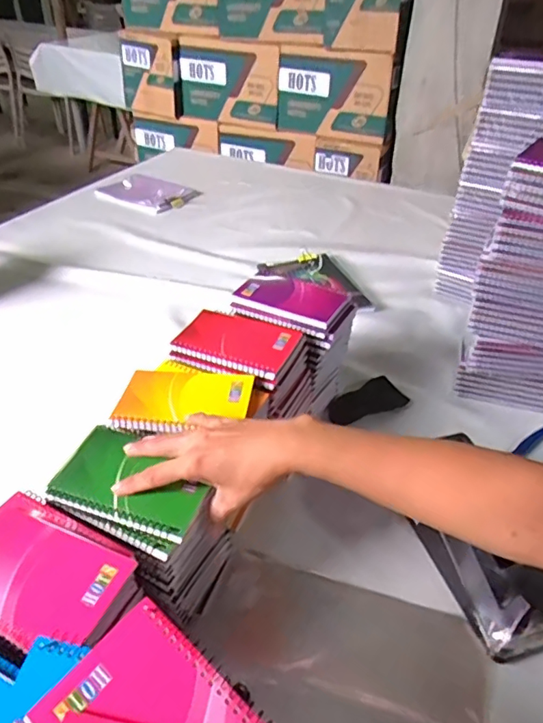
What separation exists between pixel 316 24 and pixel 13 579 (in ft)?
5.959

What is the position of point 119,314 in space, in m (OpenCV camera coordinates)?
(-0.268, -0.082, 0.932)

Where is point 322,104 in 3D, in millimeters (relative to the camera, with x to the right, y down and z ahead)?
(173, -874, 1799)

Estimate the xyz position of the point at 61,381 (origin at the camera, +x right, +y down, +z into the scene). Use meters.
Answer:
(-0.315, 0.030, 0.796)

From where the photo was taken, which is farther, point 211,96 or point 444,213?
point 211,96

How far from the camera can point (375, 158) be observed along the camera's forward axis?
1798mm

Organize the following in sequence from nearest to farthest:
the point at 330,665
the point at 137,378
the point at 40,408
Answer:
the point at 330,665 → the point at 137,378 → the point at 40,408

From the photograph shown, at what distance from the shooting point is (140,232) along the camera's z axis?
114.0cm

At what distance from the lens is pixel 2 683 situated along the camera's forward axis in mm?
349

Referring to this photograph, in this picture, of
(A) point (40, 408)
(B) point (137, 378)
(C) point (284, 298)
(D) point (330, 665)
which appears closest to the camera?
(D) point (330, 665)

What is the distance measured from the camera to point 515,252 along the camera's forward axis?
61.7 centimetres

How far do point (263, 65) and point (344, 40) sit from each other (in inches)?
11.81

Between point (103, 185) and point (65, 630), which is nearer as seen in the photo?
point (65, 630)

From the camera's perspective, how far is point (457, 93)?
1621 mm

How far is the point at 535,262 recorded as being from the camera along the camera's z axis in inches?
24.24

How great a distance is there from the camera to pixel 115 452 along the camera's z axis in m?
0.484

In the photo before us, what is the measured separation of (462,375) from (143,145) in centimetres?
186.6

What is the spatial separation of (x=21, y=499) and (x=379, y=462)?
0.309 m

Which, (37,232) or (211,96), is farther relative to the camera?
(211,96)

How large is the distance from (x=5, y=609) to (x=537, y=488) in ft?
1.228

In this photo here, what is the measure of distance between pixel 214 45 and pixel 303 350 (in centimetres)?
166.2

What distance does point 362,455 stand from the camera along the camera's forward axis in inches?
15.16

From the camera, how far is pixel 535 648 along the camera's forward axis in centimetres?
47.7
